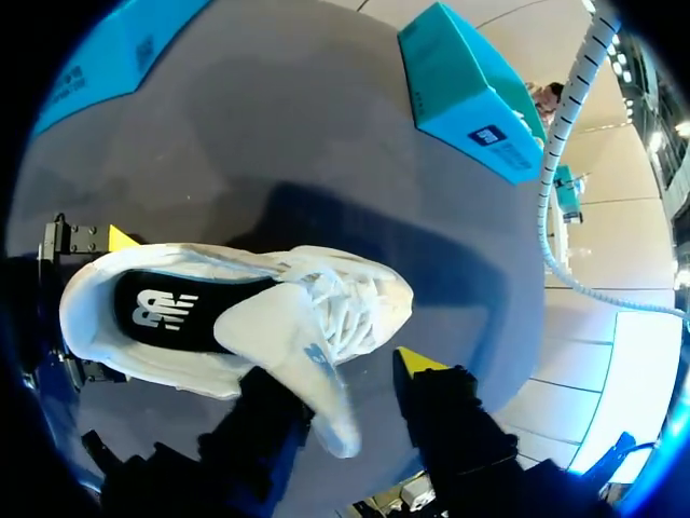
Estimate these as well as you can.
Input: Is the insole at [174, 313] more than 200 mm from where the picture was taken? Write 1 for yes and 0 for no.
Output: 0
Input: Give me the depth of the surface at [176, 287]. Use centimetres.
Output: 12.7 cm.
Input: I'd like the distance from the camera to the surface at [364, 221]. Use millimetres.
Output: 252 mm.
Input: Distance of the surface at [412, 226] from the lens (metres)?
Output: 0.288 m.
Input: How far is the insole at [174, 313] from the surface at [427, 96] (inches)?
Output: 16.0 in.
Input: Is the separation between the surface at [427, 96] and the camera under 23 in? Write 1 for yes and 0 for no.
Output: 1
